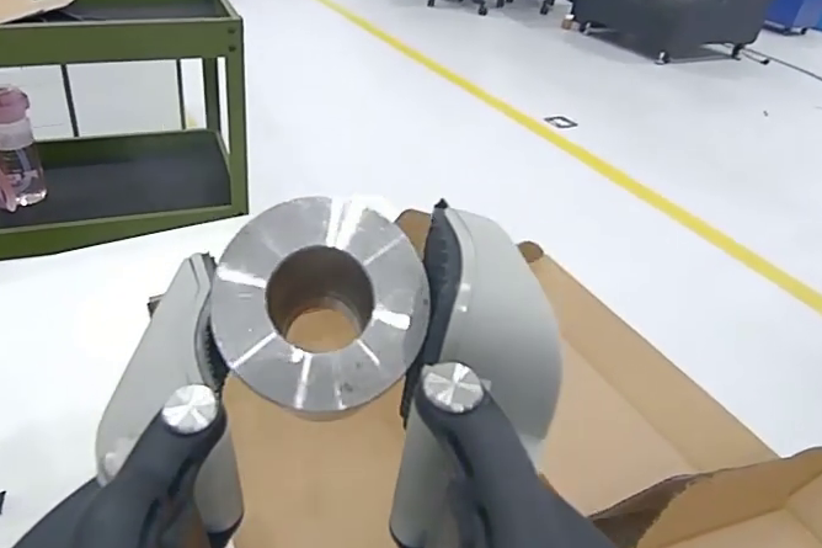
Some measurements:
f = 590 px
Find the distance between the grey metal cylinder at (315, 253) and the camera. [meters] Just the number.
0.115
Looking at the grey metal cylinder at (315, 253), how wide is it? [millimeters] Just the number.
41
